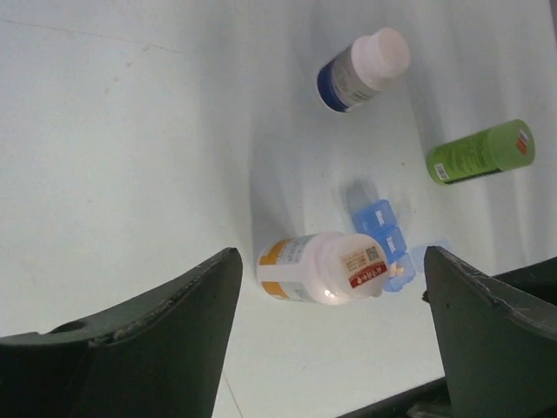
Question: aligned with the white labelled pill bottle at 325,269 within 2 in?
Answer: No.

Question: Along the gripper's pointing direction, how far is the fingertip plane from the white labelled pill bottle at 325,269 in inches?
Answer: 1.5

